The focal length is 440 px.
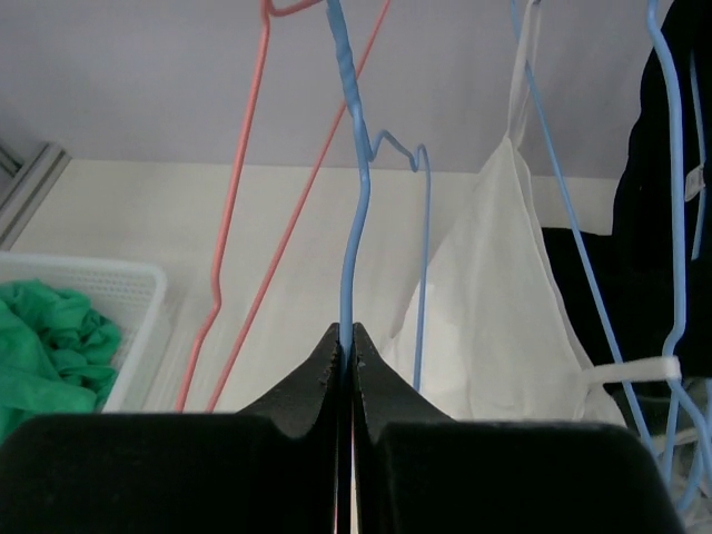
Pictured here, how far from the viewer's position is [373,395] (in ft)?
0.284

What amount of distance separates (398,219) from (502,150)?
29.8 cm

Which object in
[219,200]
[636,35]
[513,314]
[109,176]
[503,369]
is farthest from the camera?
[109,176]

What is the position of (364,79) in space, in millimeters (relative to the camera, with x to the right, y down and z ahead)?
(11, -258, 586)

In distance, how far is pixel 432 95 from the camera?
0.590 meters

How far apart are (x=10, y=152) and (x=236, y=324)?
63.7cm

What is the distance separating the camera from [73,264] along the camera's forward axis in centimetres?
54.9

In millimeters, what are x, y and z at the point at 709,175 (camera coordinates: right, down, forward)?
(219, -59, 267)

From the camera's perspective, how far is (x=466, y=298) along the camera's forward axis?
461 mm

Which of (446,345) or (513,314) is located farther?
(446,345)

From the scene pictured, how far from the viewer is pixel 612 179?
2.170ft

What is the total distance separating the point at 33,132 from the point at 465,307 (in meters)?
0.820

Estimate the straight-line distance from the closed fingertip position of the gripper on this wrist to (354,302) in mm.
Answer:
444

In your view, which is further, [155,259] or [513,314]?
[155,259]

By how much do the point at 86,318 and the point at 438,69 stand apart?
0.562 m

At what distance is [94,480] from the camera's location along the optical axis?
0.031m

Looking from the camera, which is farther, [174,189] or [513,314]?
[174,189]

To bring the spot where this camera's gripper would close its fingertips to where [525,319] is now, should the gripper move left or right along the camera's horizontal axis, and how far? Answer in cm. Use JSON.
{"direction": "right", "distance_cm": 14.4}

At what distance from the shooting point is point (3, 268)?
0.578m

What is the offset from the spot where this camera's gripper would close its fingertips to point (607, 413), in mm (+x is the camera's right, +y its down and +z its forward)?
(177, 78, 147)

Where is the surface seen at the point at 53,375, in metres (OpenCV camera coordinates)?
(-0.355, 0.123, 0.507)

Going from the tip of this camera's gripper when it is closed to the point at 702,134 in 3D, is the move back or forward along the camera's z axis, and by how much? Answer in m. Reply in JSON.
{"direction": "forward", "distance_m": 0.137}

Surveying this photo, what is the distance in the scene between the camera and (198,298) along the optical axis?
62.5 centimetres

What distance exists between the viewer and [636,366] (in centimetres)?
19.5

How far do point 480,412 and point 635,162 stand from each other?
28.1 centimetres

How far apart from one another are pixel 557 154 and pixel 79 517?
71.6 cm

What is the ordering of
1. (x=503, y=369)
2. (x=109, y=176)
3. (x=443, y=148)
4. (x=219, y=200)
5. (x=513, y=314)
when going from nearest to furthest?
(x=513, y=314) → (x=503, y=369) → (x=443, y=148) → (x=219, y=200) → (x=109, y=176)
